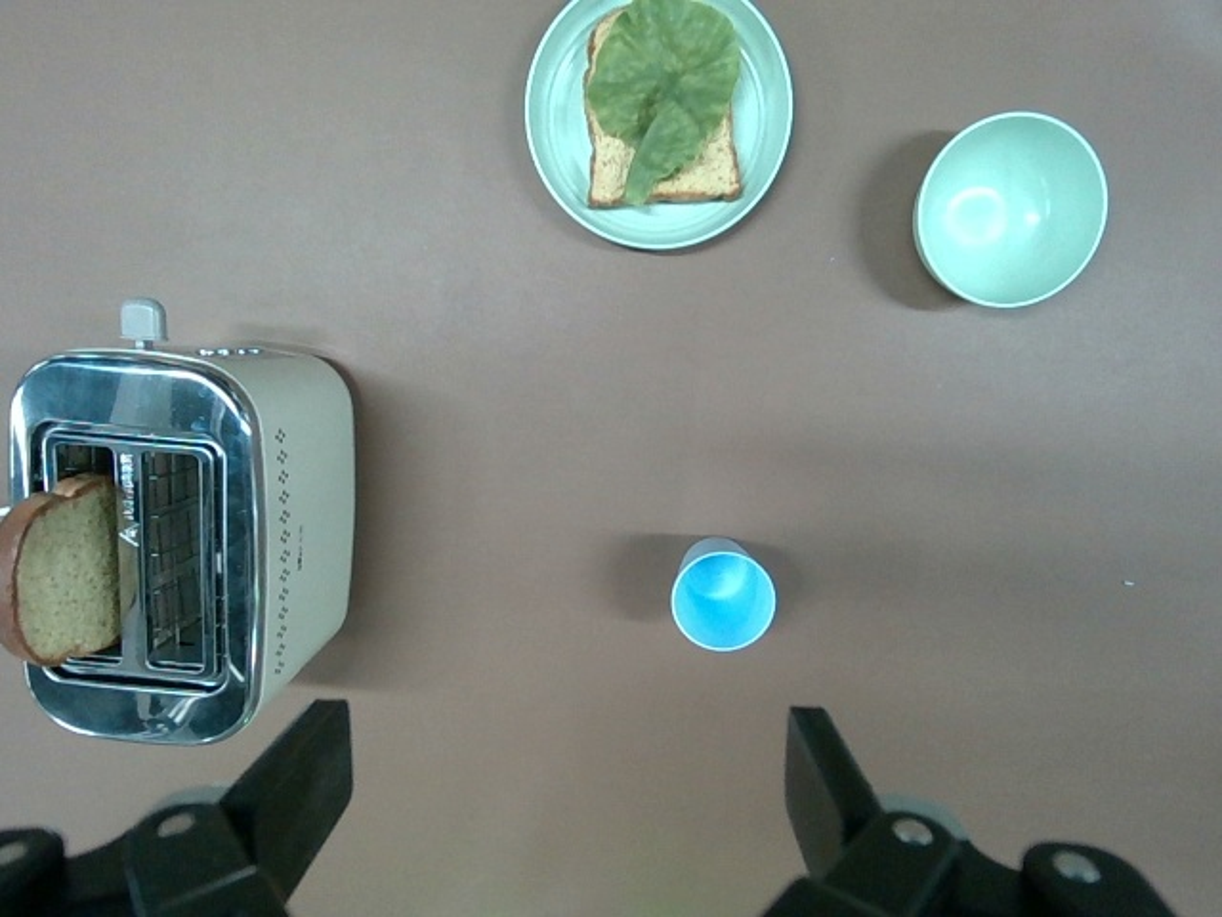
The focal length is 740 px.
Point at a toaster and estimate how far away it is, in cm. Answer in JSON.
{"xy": [222, 444], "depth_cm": 43.8}
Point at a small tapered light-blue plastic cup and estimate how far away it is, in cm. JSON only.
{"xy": [722, 597], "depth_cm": 60.7}
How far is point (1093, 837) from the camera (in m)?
0.669
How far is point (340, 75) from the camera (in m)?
0.566
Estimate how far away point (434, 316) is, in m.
0.597
